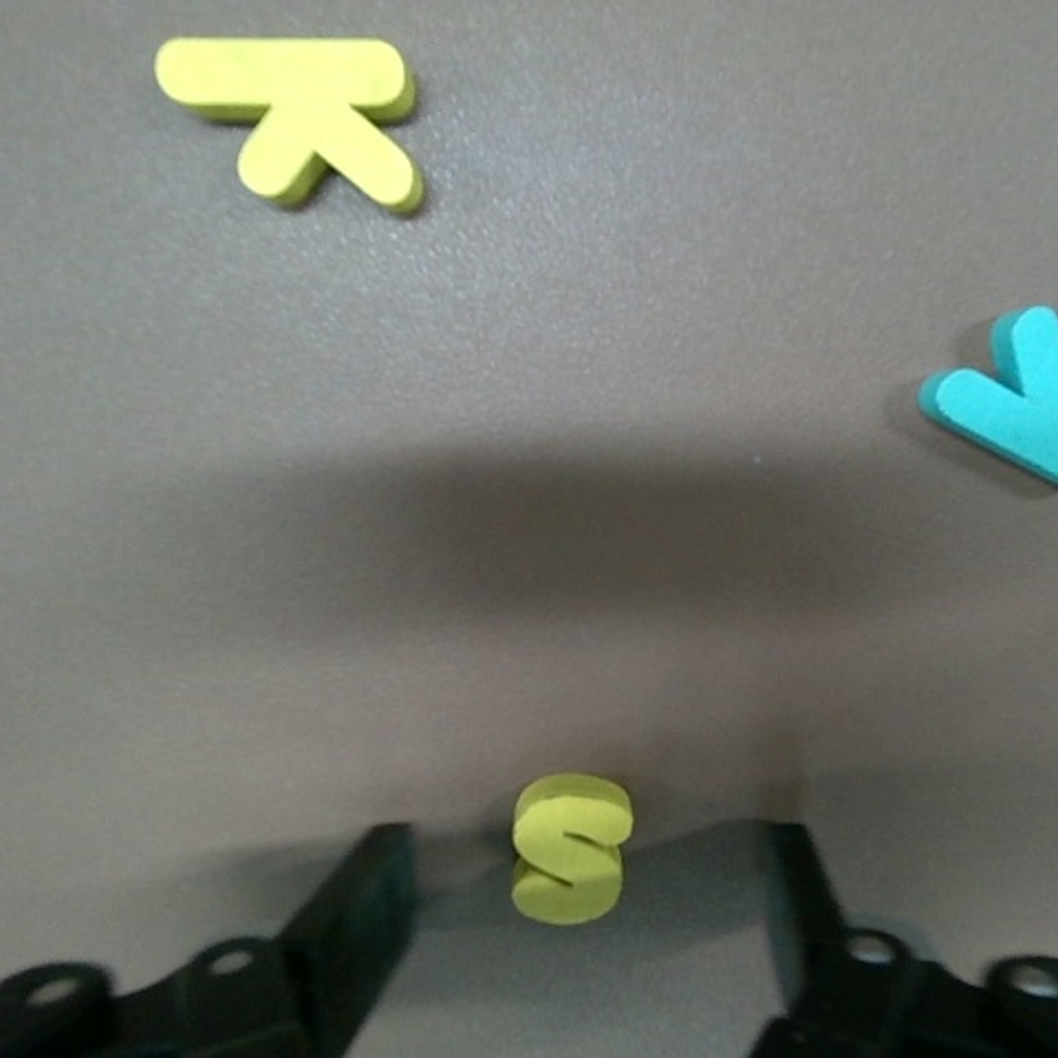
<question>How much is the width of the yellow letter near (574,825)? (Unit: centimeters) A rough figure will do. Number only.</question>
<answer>2</answer>
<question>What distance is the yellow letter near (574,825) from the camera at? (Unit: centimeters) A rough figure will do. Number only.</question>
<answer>14</answer>
